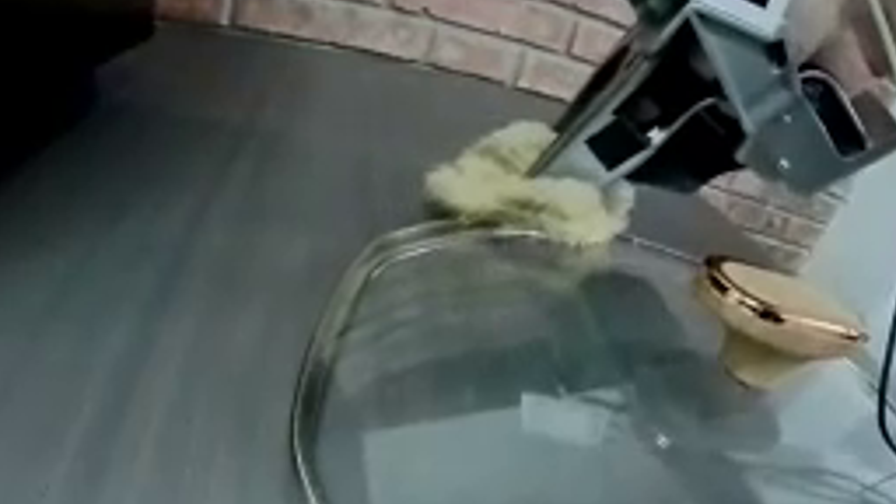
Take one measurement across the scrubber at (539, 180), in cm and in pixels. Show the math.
Real size ≈ 9.6 cm
Edge pixels: (449, 161), (630, 201)
Apparent size = √((630 − 449)² + (201 − 161)²) = 185 px
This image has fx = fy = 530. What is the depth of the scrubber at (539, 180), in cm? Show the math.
Distance from the camera = focal length × real size ÷ apparent size = 530 × 9.6 ÷ 185 = 27.5 cm
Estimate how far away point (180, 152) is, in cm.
28.3
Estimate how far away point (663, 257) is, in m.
0.34
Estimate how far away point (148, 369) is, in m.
0.16
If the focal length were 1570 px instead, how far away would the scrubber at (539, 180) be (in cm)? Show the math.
Distance from the camera = focal length × real size ÷ apparent size = 1570 × 9.6 ÷ 185 = 81.5 cm
